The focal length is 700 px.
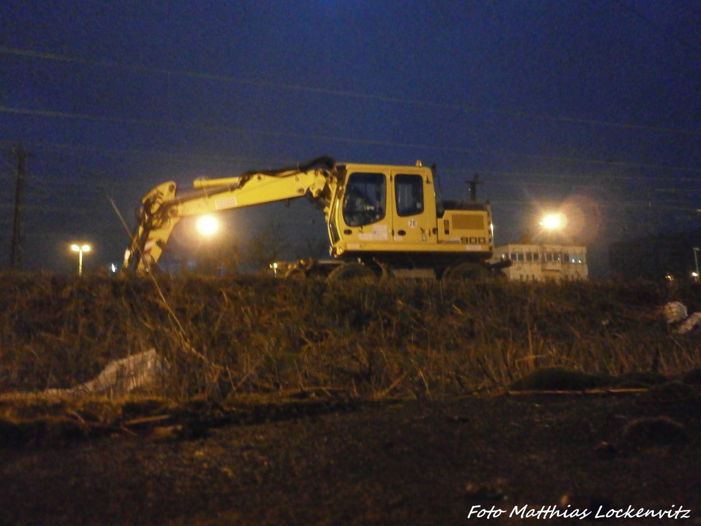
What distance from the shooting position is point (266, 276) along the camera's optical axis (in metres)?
13.6

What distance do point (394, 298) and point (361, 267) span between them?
5.70 feet

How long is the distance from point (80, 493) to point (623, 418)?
4183mm

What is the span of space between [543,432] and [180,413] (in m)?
2.99

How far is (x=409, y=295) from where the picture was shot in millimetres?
13398

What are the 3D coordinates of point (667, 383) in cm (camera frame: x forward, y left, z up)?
(659, -300, -113)

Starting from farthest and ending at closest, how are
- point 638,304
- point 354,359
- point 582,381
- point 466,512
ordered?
1. point 638,304
2. point 354,359
3. point 582,381
4. point 466,512

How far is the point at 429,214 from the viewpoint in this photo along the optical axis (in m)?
15.5

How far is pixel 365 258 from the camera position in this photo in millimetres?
15391

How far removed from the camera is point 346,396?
6918mm

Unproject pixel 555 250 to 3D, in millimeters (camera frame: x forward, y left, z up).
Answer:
(23203, -6797, 417)

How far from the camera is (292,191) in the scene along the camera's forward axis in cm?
1595

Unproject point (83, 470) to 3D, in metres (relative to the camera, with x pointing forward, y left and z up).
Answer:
(4.74, 1.81, -1.41)

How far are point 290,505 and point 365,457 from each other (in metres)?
0.96

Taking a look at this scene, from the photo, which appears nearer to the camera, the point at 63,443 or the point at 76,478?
the point at 76,478

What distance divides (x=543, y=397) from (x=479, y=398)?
623mm

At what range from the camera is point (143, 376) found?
8117mm

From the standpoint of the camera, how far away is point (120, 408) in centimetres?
604

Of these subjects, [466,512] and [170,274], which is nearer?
[466,512]

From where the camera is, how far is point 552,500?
13.6 feet

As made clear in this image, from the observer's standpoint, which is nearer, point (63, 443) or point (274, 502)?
point (274, 502)

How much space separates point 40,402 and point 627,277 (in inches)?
537

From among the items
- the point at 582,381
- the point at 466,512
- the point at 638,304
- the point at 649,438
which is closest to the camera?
the point at 466,512
